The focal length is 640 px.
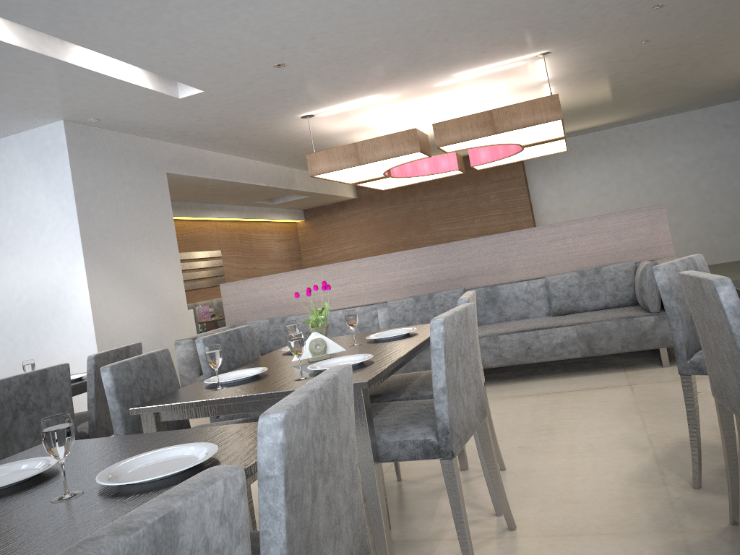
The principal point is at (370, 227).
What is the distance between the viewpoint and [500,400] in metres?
3.85

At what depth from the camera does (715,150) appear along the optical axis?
10.2 m

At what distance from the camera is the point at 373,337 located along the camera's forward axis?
2.63m

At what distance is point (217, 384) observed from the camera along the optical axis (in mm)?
2020

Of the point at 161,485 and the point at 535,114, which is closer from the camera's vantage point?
the point at 161,485

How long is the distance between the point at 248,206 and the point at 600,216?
6.35m

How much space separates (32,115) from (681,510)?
4.87m

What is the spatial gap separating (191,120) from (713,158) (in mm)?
8431

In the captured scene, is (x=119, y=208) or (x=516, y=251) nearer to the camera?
(x=516, y=251)

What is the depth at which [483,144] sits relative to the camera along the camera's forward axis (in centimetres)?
626

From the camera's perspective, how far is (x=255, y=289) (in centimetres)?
571

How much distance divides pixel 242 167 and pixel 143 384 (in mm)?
5702

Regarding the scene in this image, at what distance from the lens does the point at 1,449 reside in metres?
2.32

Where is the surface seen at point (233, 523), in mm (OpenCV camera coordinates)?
(-136, 295, 636)

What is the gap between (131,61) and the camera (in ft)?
13.5

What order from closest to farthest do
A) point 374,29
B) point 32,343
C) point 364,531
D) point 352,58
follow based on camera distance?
1. point 364,531
2. point 374,29
3. point 352,58
4. point 32,343

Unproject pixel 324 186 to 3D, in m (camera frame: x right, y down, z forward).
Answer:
(-0.73, -0.65, 10.17)

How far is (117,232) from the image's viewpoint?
5442 millimetres

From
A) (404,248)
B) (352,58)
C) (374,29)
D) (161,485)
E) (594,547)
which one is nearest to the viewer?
(161,485)

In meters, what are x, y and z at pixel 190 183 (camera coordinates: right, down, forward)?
(-2.00, -0.48, 7.13)

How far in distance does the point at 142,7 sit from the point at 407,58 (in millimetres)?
2241

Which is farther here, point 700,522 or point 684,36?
point 684,36

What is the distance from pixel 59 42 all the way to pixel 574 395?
374cm
